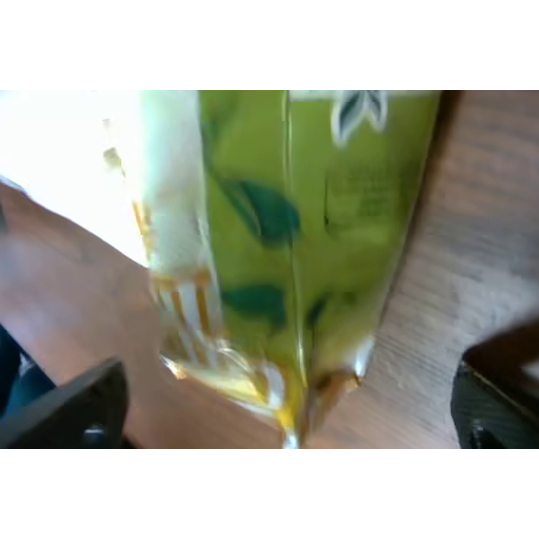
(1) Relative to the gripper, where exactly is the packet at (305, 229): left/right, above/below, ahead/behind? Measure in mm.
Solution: 3 to the right, 45 up, 12 back
